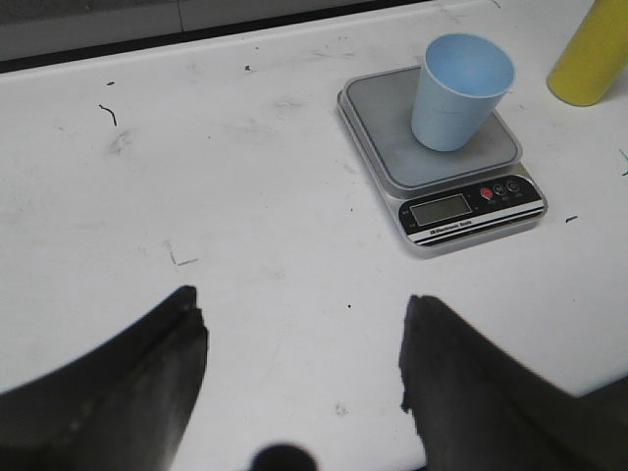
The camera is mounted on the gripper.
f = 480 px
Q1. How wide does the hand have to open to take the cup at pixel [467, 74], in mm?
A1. 70 millimetres wide.

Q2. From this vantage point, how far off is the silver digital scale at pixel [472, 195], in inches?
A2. Close to 17.6 inches.

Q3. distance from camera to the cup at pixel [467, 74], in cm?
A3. The camera is 43.4 centimetres from the cup at pixel [467, 74].

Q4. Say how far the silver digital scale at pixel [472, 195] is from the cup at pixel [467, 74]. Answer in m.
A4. About 0.110 metres, straight-line.

